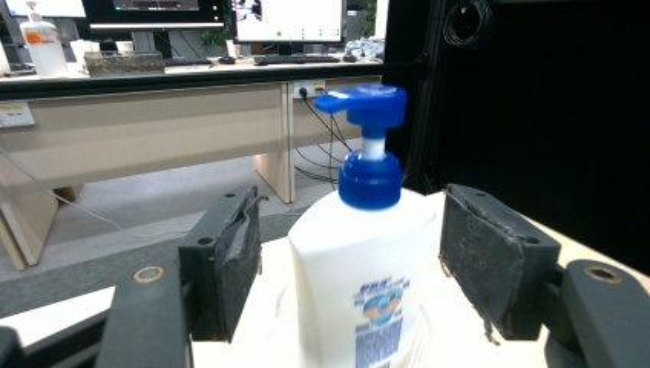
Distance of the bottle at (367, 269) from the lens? Approx. 19.0 centimeters
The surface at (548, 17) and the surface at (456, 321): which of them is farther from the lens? The surface at (548, 17)
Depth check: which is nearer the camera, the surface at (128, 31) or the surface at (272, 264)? The surface at (272, 264)
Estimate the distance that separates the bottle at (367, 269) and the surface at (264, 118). Approx. 152.0 centimeters
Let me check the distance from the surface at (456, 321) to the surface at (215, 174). Approx. 217.4 centimeters
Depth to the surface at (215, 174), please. Approx. 234.6 centimeters
